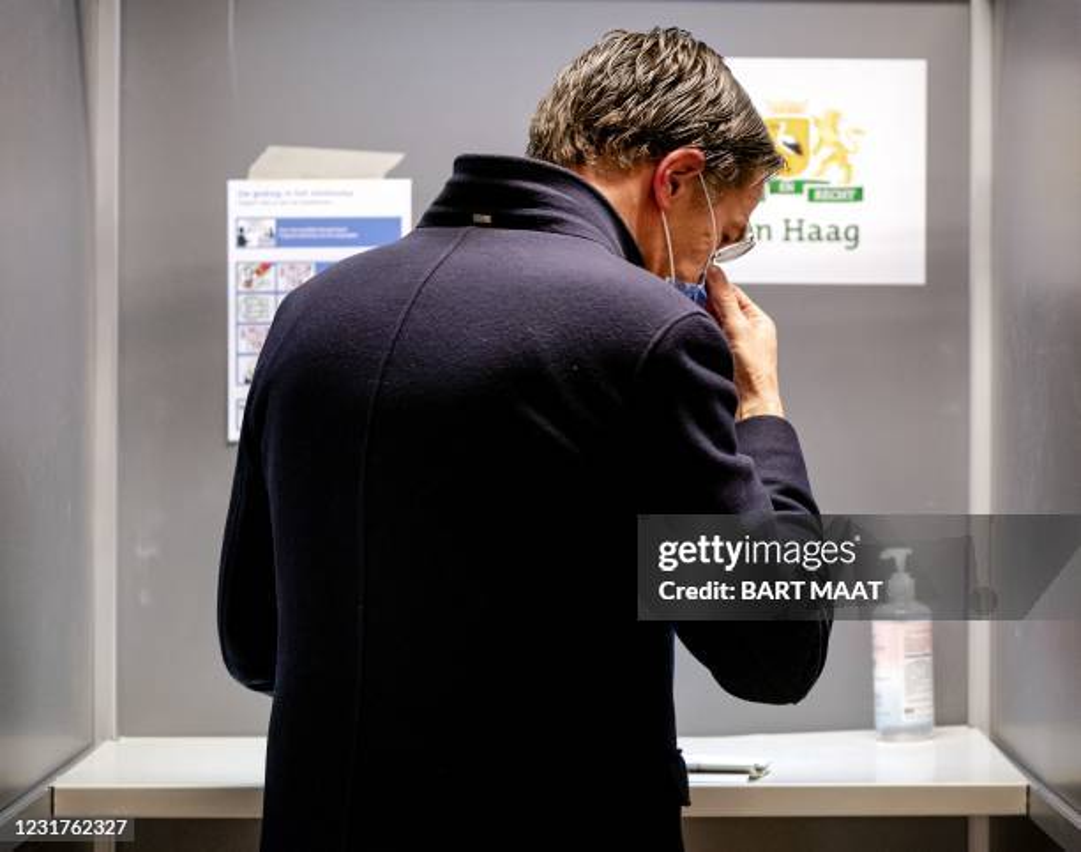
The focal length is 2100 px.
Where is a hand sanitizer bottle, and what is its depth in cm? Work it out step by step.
Position in the image: (903, 658)
Edges: (899, 548), (905, 739)
Apparent span = √((905 - 899)² + (739 - 548)²) = 191 px
Physical span ≈ 21.5 cm
Depth = focal length × physical span / apparent span = 2100 × 21.5 / 191 = 236.4 cm
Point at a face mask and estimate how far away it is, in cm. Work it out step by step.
Position in the image: (691, 285)
Edges: (687, 297), (700, 172)
Apparent span = √((700 - 687)² + (297 - 172)²) = 126 px
Physical span ≈ 12.0 cm
Depth = focal length × physical span / apparent span = 2100 × 12.0 / 126 = 200.0 cm
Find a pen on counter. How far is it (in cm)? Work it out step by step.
Position in the image: (728, 768)
Edges: (687, 766), (767, 771)
Apparent span = √((767 - 687)² + (771 - 766)²) = 80 px
Physical span ≈ 8.3 cm
Depth = focal length × physical span / apparent span = 2100 × 8.3 / 80 = 217.9 cm
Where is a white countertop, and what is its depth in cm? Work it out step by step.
Position in the image: (781, 791)
Edges: (53, 783), (1021, 776)
Apparent span = √((1021 - 53)² + (783 - 776)²) = 968 px
Physical span ≈ 101.1 cm
Depth = focal length × physical span / apparent span = 2100 × 101.1 / 968 = 219.3 cm
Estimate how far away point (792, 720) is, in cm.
246.8
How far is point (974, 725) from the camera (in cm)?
246.5
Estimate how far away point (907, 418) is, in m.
2.473
